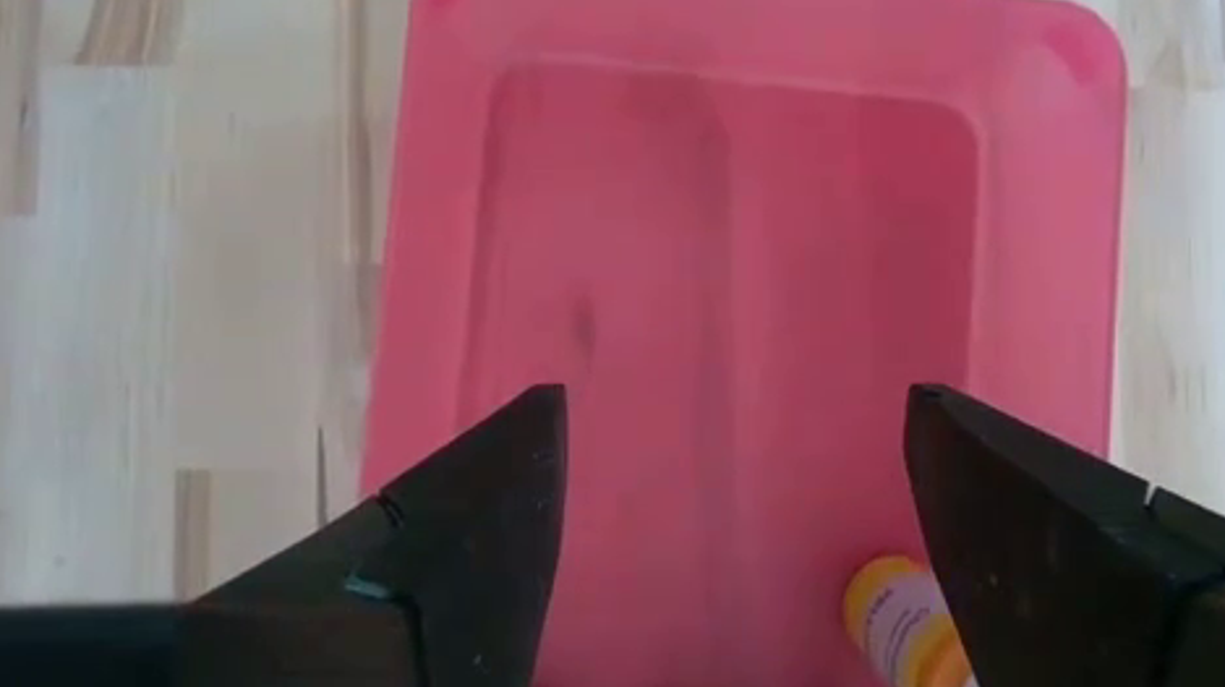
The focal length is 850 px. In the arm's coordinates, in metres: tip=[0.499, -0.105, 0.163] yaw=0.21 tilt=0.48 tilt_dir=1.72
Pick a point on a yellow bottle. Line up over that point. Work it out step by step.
Yellow bottle: at (897, 617)
Going straight down, the gripper lands at: (692, 409)
Error right in the picture ≈ 0.056 m
Error up in the picture ≈ -0.056 m
Picture right, in the arm's axes = (cos(yaw), sin(yaw)) = (cos(0.21), sin(0.21)) = (0.978, 0.208)
Picture up, in the arm's axes = (-sin(yaw), cos(yaw)) = (-0.208, 0.978)
Move = error right × picture right + error up × picture up = 0.056 × (0.978, 0.208) + (-0.056) × (-0.208, 0.978) = (0.066, -0.043) m
Goal = tip + move = (0.499, -0.105) + (0.066, -0.043) = (0.565, -0.148) m
Distance to move = √(0.066² + (-0.043)²) = 0.079 m
Lined up before moving (within 0.02 m)? 0.079 ≥ 0.02, so no
